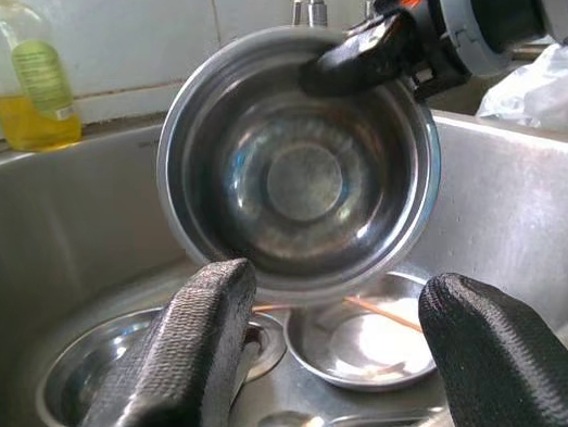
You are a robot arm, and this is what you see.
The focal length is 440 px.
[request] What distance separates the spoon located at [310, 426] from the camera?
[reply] 34.6 cm
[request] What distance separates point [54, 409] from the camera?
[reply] 35.8 cm
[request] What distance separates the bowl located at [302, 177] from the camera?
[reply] 30.4 cm
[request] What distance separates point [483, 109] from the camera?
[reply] 40.7 cm
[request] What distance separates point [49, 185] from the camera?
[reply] 45.1 cm
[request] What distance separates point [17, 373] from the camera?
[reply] 38.8 cm
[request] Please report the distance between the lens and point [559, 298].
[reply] 34.2 cm
